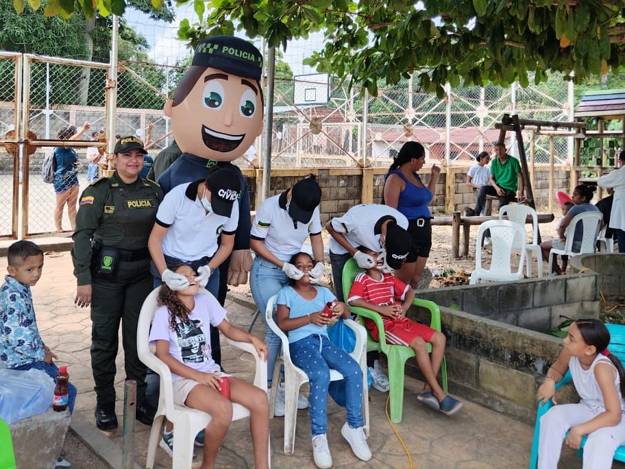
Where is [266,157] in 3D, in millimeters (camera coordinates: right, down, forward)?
(-428, -714, 6354)

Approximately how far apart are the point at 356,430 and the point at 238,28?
360 cm

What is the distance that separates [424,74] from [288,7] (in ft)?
5.94

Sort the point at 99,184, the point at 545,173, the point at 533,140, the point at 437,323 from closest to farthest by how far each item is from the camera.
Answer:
the point at 99,184 < the point at 437,323 < the point at 533,140 < the point at 545,173

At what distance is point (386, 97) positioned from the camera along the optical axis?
2072 cm

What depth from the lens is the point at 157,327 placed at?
349 centimetres

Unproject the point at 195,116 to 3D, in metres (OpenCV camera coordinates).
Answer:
(-0.75, -0.76, 4.43)

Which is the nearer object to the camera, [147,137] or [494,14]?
[494,14]

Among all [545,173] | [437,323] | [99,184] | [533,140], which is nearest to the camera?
[99,184]

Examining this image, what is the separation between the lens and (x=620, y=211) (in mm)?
8995

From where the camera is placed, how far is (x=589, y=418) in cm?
337

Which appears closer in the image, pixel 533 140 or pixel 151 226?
pixel 151 226

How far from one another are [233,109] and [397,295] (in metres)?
1.69

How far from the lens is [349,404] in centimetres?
389

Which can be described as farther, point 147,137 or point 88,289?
point 147,137

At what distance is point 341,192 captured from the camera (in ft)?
44.0

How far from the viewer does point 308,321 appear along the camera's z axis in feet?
13.3

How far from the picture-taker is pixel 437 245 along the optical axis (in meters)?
11.8

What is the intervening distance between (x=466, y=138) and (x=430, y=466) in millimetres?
21797

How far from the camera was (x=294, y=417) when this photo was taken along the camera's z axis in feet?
12.6

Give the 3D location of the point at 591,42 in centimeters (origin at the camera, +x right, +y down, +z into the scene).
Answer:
(164, -113, 405)

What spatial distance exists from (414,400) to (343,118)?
15.1m

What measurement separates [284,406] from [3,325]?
1.66m
